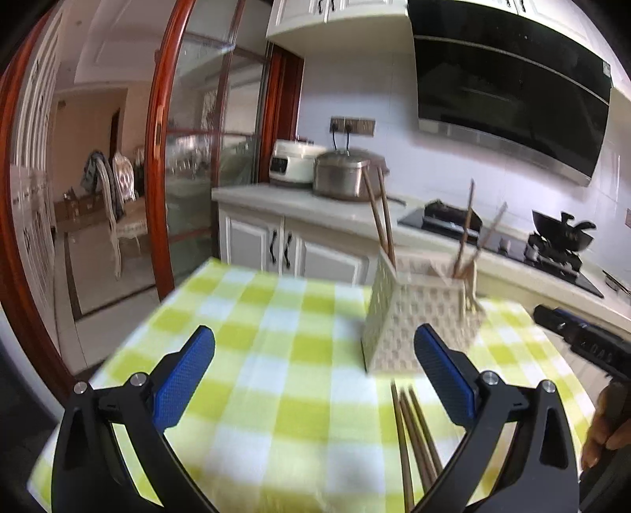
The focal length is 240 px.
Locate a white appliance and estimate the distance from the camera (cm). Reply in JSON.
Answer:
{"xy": [294, 162], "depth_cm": 102.4}

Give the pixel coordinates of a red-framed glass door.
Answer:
(170, 158)

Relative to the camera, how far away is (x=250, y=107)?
3.806 feet

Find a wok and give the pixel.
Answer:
(560, 237)

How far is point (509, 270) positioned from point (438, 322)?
41.0 cm

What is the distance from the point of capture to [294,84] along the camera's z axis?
1.18 meters

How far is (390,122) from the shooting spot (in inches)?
40.63

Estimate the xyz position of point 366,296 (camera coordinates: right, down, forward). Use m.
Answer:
(0.102, 0.073, 0.469)

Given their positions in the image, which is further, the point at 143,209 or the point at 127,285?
the point at 143,209

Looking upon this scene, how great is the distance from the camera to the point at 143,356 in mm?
252

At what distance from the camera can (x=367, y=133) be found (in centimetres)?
111.5

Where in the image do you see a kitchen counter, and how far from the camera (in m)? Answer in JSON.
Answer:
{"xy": [316, 205], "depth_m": 0.791}

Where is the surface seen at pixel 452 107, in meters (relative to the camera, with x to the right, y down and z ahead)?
(0.564, -0.623, 0.737)

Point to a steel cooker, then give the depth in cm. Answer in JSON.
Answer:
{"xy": [347, 174], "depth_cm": 85.8}

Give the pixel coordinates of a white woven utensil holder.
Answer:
(418, 320)

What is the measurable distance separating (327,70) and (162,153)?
1.00m

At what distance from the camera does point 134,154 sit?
10.169 feet

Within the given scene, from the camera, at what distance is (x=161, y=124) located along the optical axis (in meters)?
0.73

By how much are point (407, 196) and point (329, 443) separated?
1122 millimetres

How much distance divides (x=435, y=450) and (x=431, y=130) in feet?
3.70

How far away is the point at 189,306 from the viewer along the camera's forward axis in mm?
373

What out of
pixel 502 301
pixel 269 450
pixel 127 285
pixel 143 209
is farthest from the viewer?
pixel 143 209

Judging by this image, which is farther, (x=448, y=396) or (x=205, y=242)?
(x=205, y=242)
